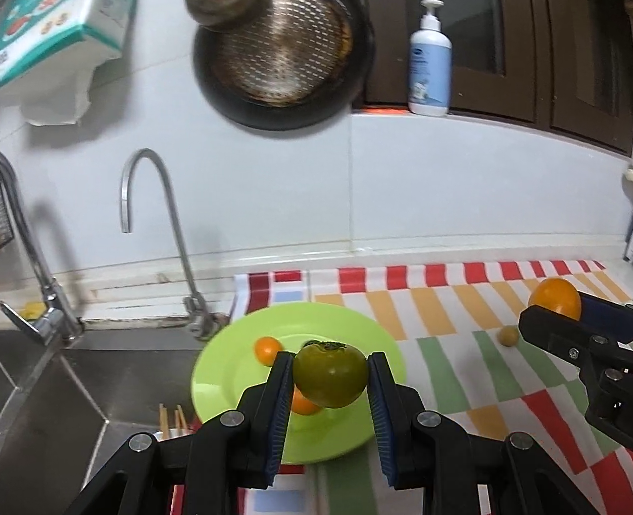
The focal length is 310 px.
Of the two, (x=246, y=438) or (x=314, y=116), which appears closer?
(x=246, y=438)

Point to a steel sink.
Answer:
[20,393]

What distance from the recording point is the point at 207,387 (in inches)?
11.08

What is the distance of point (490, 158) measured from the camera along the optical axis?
0.410 metres

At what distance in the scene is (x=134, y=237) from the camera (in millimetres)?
439

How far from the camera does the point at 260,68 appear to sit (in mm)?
309

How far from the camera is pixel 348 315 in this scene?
1.218 ft

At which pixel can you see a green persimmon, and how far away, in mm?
(330, 374), 106 mm

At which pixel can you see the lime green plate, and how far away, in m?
[232,373], 0.310 m

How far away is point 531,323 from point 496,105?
481 millimetres

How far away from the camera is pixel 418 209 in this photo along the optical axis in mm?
448

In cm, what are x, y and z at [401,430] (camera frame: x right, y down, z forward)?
(2.1, 4.4, 6.8)

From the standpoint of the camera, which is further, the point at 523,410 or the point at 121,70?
the point at 121,70

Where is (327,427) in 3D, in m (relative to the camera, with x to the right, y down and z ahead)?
(0.009, 0.149, 0.245)

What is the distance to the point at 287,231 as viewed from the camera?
0.455m

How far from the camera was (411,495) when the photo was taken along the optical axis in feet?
0.599

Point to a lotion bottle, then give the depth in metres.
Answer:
(429, 73), 0.360 metres

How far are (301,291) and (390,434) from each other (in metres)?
0.390

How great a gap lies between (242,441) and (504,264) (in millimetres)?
532

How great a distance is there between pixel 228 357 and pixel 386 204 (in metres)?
0.300
